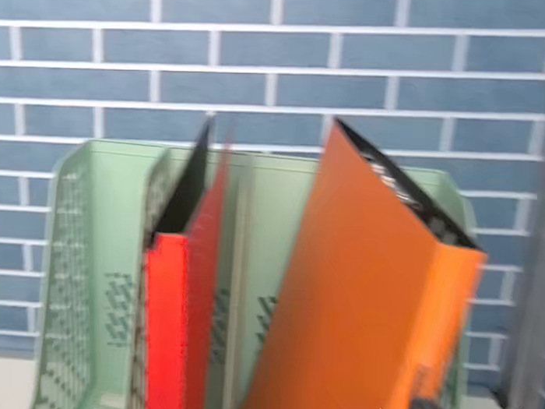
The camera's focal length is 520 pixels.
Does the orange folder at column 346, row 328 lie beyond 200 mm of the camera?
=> Yep
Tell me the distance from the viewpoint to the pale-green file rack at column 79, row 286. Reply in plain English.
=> I'd say 533 mm.
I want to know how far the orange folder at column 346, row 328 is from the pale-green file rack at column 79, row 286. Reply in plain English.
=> It's about 296 mm.
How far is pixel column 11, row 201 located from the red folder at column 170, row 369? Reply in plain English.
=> 424 mm
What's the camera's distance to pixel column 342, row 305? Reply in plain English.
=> I'd say 381 mm.
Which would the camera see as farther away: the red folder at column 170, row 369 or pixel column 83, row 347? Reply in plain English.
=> Pixel column 83, row 347 is further.
